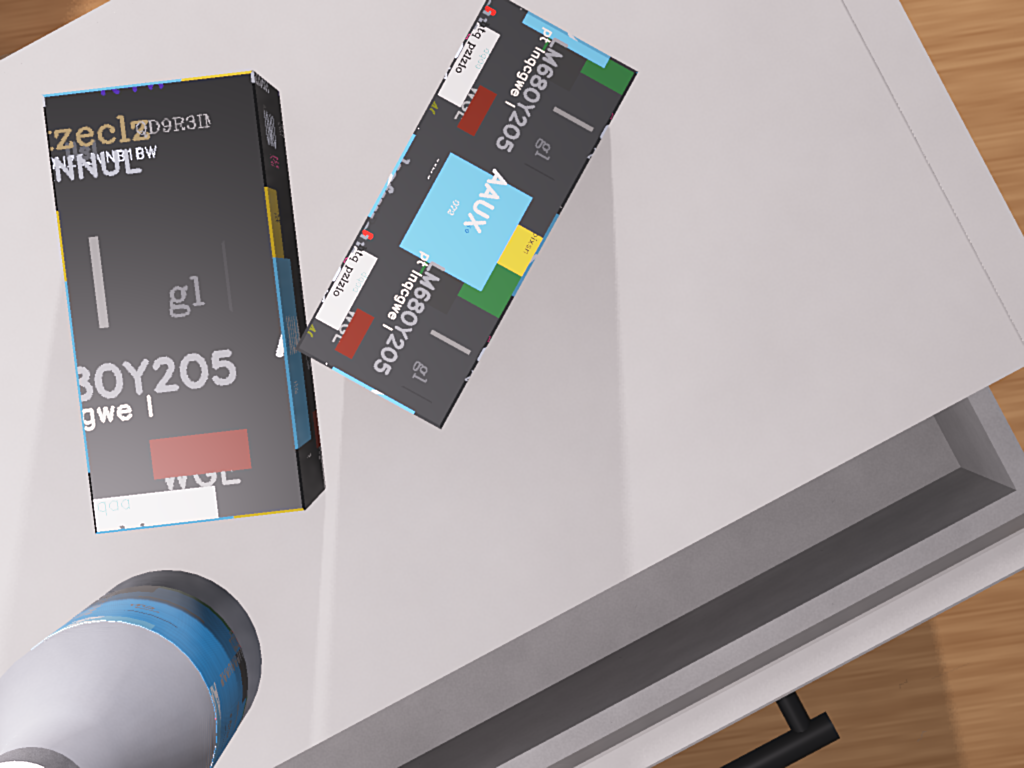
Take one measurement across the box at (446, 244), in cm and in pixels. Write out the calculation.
True span ≈ 9.9 cm
Opposite edges: (368, 388), (564, 31)
Apparent span = √((564 - 368)² + (388 - 31)²) = 407 px
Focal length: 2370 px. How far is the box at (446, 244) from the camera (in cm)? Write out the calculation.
Distance from the camera = focal length × true span / apparent span = 2370 × 9.9 / 407 = 57.6 cm
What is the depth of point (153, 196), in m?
0.679
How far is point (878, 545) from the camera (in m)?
0.833
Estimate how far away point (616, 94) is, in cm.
57.5
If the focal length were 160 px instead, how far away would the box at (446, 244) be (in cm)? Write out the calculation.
Distance from the camera = focal length × true span / apparent span = 160 × 9.9 / 407 = 3.9 cm
